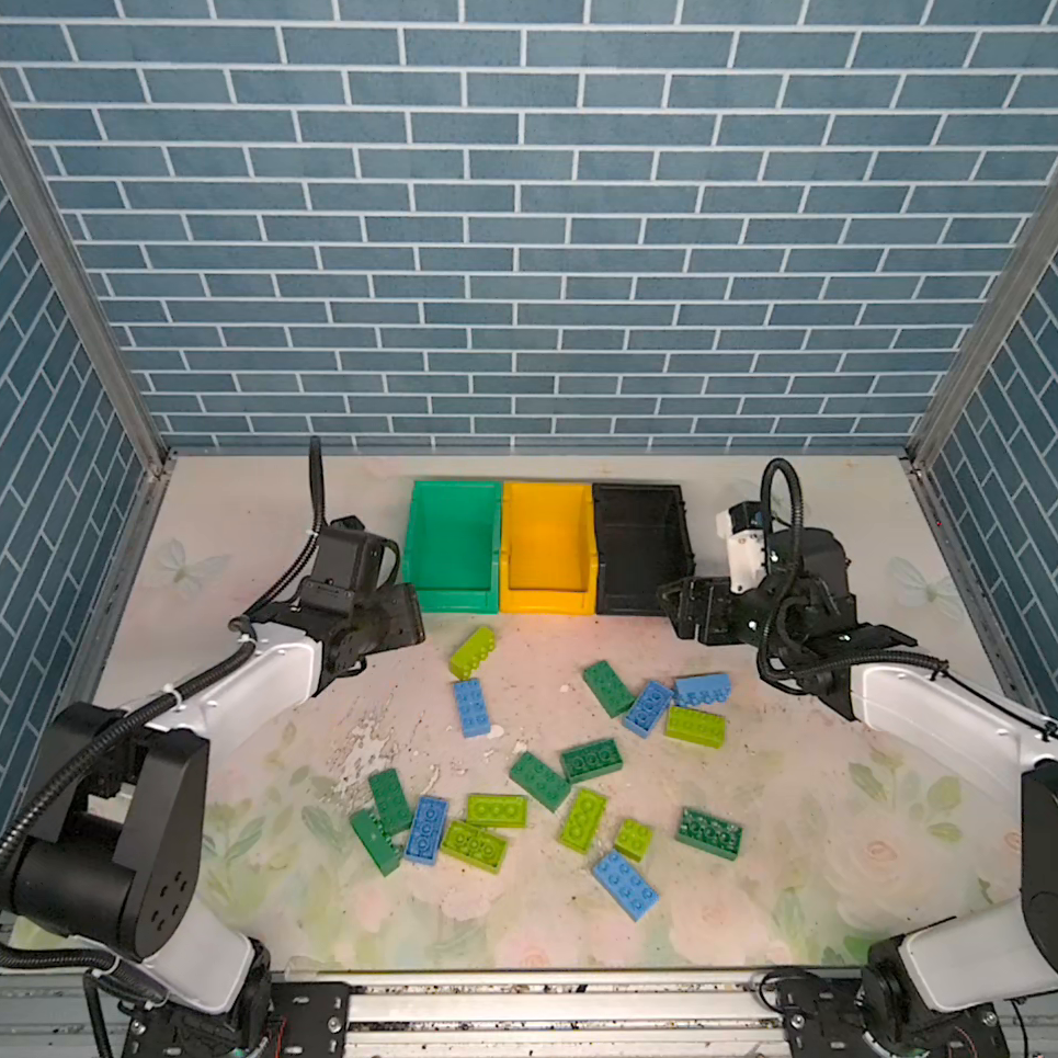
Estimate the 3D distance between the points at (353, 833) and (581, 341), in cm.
68.8
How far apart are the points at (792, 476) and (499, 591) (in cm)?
42.4
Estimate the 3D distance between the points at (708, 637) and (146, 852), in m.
0.549
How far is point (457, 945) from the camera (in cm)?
80.2
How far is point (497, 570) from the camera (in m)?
1.010
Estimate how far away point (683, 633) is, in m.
0.842
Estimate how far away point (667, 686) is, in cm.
97.1
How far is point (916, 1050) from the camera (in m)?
0.697
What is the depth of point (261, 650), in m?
0.606
